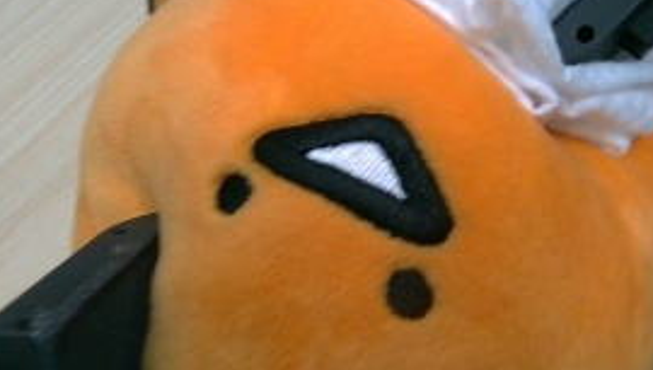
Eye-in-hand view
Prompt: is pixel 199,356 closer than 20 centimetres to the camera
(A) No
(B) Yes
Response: B

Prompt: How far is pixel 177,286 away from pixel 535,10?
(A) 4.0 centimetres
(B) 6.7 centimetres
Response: B

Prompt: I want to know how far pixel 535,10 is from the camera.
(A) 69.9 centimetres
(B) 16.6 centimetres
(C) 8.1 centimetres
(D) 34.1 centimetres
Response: C

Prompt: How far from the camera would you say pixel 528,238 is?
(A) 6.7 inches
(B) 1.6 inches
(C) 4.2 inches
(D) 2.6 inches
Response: D

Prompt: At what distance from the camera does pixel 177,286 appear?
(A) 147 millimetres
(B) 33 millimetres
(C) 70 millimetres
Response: C

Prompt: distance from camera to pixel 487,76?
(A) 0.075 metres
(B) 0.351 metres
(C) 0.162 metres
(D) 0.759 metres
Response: A

